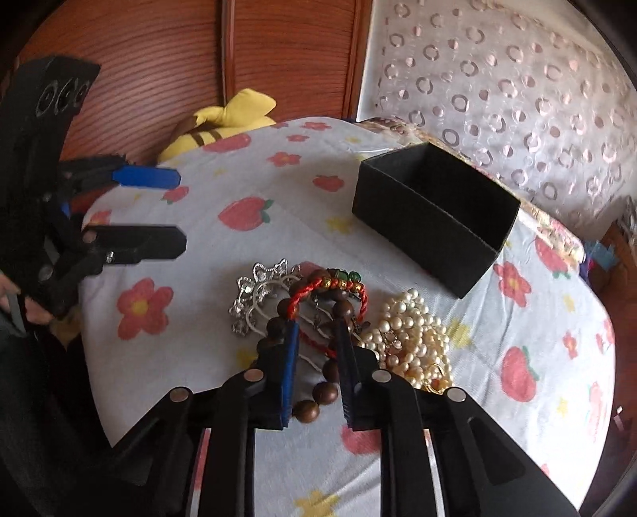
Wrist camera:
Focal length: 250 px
How much distance separates the camera from point (381,319)? Tell me briefly. Answer: 15.4 centimeters.
How much distance separates the camera from point (489,314)? Tell me briefly. Answer: 16.5 centimeters.
How much distance separates the camera from point (327,278)? Tell me briefly. Answer: 14.7 centimeters.
How much distance separates the camera from point (206,251)? Tell me briefly. Answer: 18.6 centimeters.
How much distance separates the camera from point (286,91)? Tell me briefly. Answer: 80.8 centimeters.
How much distance separates the camera from point (475,327)? Tell me briefly. Answer: 15.7 centimeters.
Estimate the camera's range to point (282,191). Answer in a sentence. Answer: Its depth is about 24.4 centimeters.
